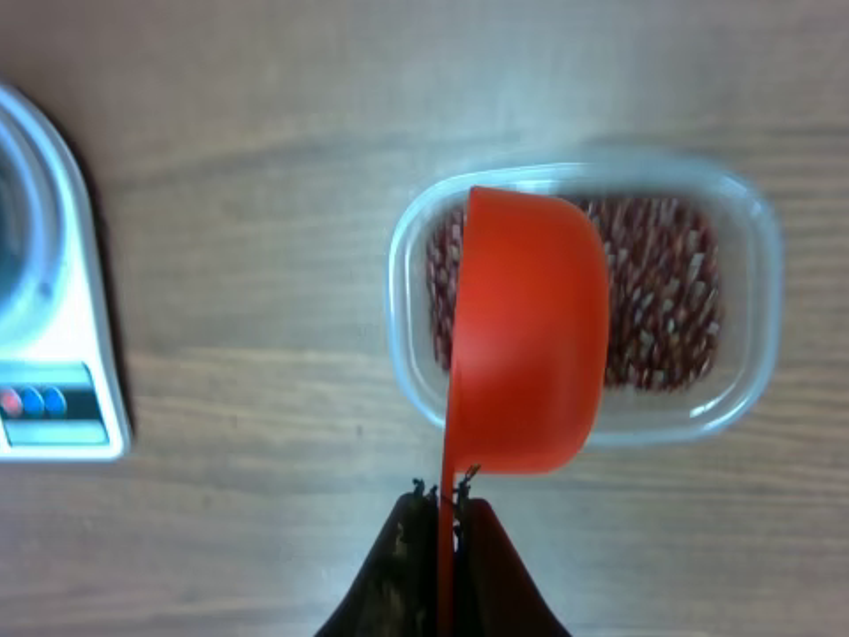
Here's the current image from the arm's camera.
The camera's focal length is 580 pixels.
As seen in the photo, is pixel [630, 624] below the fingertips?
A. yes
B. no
A
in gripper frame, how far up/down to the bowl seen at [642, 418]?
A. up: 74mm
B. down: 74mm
B
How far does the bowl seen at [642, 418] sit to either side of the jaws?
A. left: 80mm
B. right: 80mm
B
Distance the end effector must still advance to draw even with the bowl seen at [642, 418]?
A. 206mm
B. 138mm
B
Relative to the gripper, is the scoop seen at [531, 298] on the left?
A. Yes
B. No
B
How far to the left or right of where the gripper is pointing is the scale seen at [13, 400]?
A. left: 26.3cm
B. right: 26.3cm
A
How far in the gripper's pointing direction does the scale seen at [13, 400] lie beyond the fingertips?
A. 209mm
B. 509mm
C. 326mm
A
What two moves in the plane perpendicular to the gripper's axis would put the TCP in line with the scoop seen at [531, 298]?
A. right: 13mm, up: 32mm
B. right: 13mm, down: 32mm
A
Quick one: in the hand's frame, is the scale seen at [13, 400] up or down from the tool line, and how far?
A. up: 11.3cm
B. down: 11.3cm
B
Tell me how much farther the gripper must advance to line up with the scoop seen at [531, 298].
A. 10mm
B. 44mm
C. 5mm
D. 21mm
D
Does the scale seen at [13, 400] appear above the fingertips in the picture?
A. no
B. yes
B
